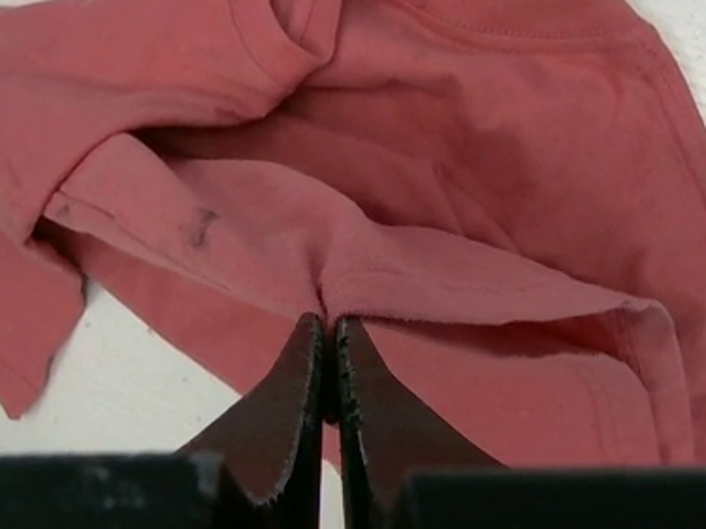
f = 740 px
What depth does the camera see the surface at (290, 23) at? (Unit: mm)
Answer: 310 mm.
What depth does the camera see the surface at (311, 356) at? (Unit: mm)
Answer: 119 mm.
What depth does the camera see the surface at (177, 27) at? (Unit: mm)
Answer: 321 mm.
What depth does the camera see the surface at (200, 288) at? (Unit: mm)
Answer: 349 mm.
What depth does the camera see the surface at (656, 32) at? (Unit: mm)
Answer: 285 mm.
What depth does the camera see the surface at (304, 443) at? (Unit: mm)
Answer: 87 mm.
